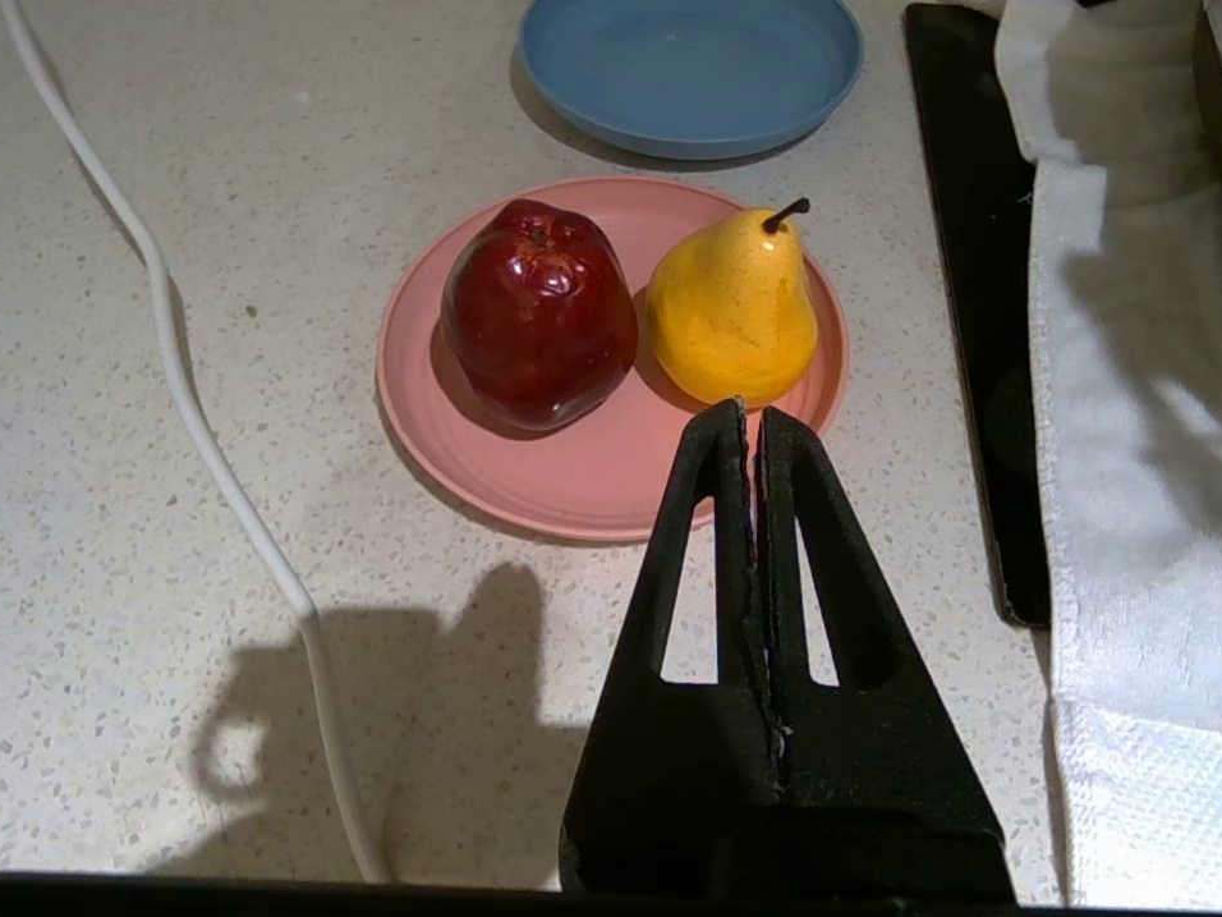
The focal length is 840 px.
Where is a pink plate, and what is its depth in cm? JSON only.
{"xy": [569, 484], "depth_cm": 33.6}
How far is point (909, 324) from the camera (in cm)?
40.1
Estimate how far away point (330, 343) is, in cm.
37.8
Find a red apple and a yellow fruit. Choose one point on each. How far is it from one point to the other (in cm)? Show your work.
Red apple: pixel (540, 328), depth: about 29.1 cm
Yellow fruit: pixel (727, 296), depth: about 30.8 cm
Gap across the image: about 6.8 cm
Depth gap = 30.8 - 29.1 = 1.7 cm
Total distance = sqrt(gap across the image^2 + depth gap^2) = sqrt(6.8^2 + 1.7^2) = 7.0 cm
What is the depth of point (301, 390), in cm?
36.3
